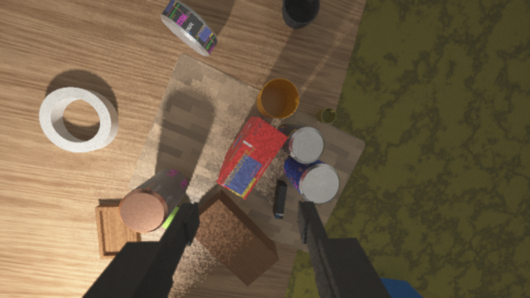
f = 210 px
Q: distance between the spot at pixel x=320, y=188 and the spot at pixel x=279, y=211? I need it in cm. 12.5
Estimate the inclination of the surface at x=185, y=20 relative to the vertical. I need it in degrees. 85
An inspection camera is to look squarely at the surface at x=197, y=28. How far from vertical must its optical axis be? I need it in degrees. 29
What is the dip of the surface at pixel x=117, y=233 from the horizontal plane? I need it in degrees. 0
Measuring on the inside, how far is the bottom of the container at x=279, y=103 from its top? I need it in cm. 7.9
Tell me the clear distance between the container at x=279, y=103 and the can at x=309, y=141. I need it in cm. 1.7
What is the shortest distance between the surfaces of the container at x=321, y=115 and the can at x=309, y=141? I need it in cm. 4.4
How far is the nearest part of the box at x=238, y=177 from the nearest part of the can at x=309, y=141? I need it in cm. 1.7
